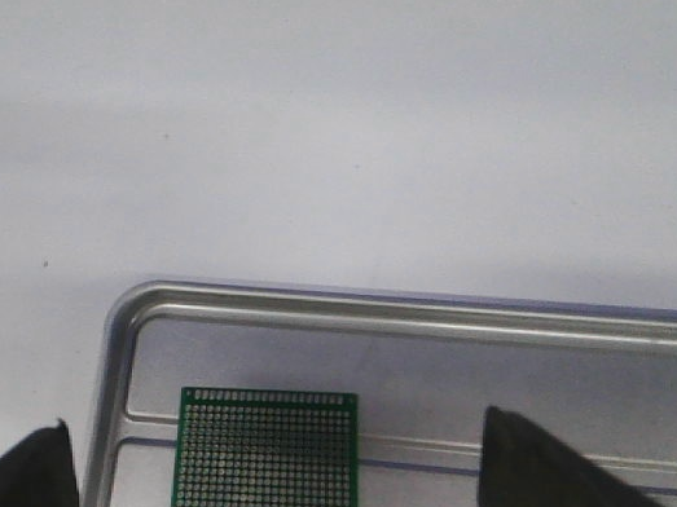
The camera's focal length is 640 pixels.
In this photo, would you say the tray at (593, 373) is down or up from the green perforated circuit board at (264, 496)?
Up.
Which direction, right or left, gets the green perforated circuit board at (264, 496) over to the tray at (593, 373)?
Right.
